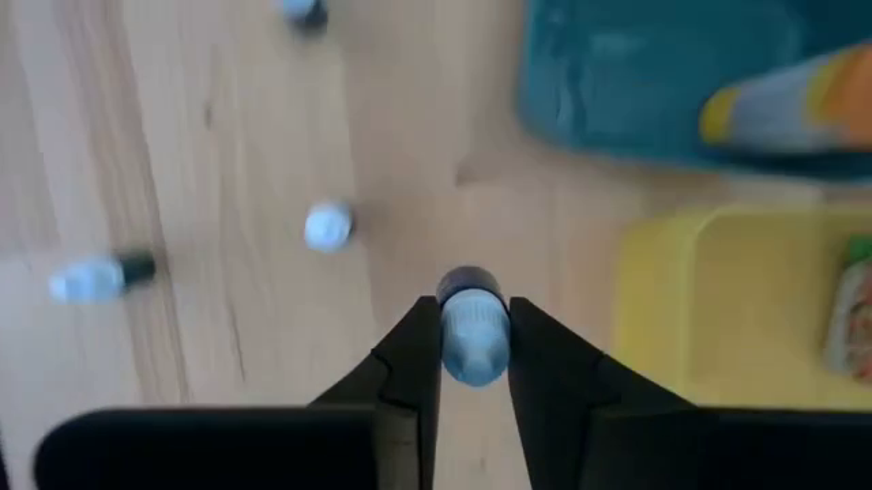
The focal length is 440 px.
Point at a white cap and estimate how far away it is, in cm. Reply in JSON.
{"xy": [329, 219], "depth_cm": 17.3}
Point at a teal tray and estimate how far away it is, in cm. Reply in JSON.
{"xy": [628, 60], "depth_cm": 21.1}
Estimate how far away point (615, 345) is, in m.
0.23
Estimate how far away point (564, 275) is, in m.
0.22
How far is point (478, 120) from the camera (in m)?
0.21
